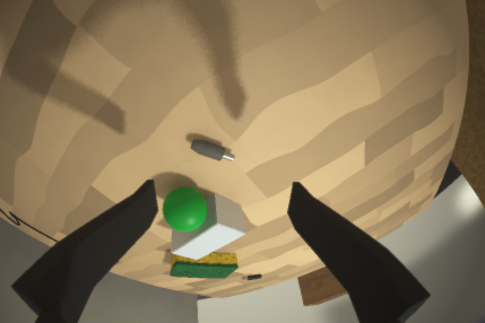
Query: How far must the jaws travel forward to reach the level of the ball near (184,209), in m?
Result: 0.034 metres
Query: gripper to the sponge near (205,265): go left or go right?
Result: left
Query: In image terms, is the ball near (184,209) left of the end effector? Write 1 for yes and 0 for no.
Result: 1
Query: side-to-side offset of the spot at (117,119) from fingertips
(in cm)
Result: left: 7.6 centimetres
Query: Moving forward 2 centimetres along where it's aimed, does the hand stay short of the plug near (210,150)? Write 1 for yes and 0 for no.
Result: 1
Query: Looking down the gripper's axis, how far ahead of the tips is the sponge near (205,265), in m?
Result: 0.100 metres
